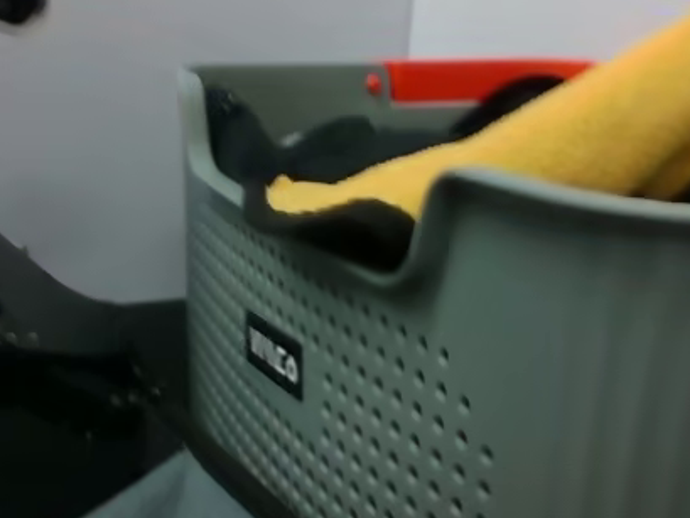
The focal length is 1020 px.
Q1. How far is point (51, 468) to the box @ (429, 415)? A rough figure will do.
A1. about 28 cm

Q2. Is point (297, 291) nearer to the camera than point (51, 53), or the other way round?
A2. point (297, 291)

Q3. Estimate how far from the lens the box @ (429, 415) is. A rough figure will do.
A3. about 29 cm

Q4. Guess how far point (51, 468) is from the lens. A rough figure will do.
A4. about 50 cm

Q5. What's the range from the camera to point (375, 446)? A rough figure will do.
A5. about 32 cm

